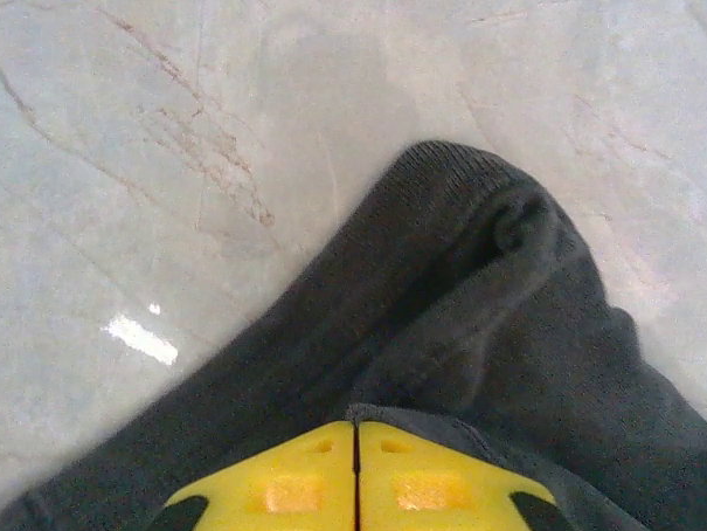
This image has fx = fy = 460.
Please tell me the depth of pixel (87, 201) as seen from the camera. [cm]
Around 11.1 cm.
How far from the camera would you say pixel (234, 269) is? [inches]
4.7 in.
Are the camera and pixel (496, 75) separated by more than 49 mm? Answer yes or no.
Yes.
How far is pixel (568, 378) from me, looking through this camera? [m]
Approximately 0.126 m.
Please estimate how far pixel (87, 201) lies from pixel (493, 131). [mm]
roughly 101 mm
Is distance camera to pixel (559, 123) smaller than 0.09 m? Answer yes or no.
No.
